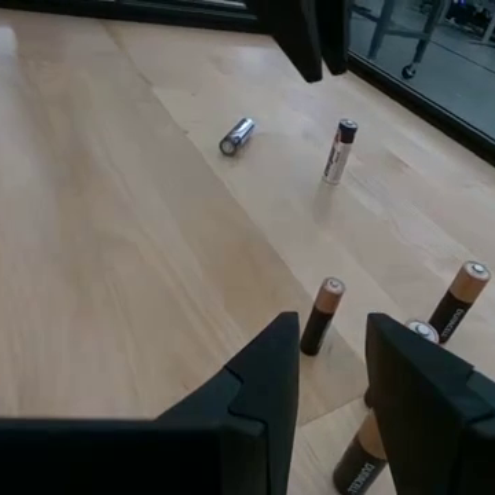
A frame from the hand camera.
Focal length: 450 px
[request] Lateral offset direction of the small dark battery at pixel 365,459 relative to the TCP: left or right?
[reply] Going by the photo, right.
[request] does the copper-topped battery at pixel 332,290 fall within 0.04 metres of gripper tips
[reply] no
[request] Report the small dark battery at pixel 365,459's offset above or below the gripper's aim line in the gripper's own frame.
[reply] You'd move 0.058 metres down.
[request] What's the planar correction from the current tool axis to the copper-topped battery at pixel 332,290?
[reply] It's 0.005 metres right and 0.023 metres down.
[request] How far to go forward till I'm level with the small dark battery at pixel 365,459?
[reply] Something like 0.016 metres.
